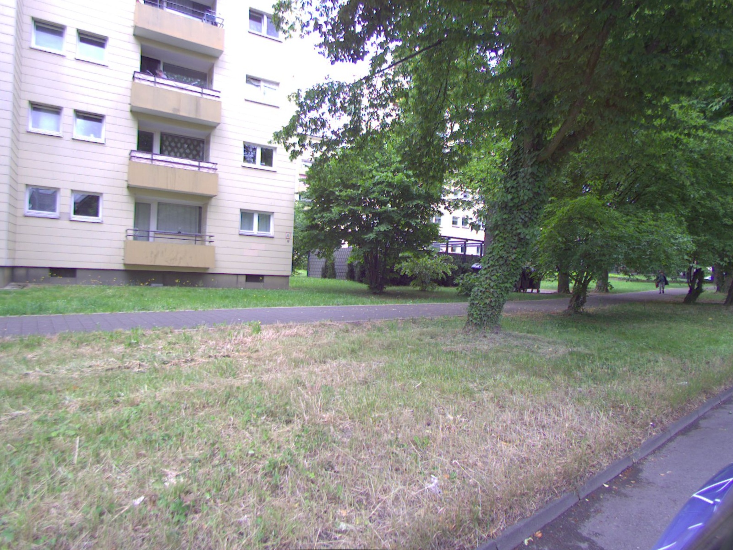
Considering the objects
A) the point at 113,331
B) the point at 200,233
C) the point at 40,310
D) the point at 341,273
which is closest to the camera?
the point at 113,331

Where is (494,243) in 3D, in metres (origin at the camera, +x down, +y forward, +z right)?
(-0.51, 7.75, 2.13)

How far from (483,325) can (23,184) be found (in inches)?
589

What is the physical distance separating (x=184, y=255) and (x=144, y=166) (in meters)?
3.24

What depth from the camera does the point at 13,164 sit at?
13.3 m

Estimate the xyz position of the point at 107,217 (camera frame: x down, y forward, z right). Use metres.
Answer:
(-1.93, 15.46, -9.07)

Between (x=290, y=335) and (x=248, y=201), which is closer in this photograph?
(x=290, y=335)

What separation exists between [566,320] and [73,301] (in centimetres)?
1164

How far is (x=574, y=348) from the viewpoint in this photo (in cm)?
749

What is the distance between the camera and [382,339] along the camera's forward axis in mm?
7019

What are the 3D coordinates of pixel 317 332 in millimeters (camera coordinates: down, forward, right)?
(955, 7772, -840)

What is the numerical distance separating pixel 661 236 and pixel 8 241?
16879 mm

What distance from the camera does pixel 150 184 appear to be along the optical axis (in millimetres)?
15522

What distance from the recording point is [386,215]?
16285 millimetres

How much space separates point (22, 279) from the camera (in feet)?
46.7

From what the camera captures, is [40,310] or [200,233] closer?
[40,310]

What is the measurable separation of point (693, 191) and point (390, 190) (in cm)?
862

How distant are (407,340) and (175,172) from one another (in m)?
12.4

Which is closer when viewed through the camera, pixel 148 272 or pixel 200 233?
pixel 148 272

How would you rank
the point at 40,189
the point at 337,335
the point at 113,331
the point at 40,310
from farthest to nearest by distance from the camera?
the point at 40,189 → the point at 40,310 → the point at 337,335 → the point at 113,331

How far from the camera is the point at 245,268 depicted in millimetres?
18134

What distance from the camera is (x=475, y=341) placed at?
24.4ft

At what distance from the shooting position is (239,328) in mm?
7709
